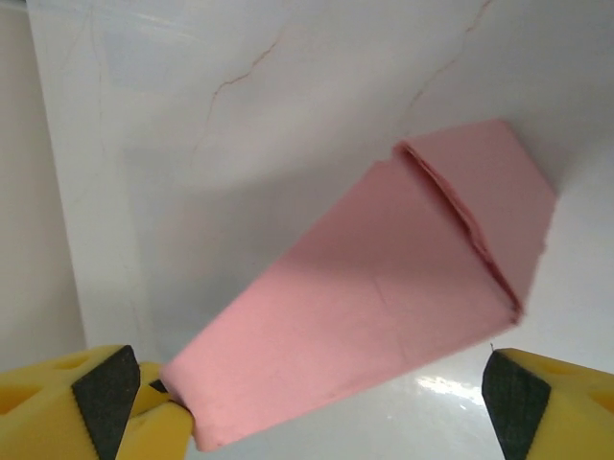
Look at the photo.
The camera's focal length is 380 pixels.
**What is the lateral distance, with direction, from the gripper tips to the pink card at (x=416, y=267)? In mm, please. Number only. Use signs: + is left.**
-22

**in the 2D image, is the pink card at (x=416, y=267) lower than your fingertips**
no

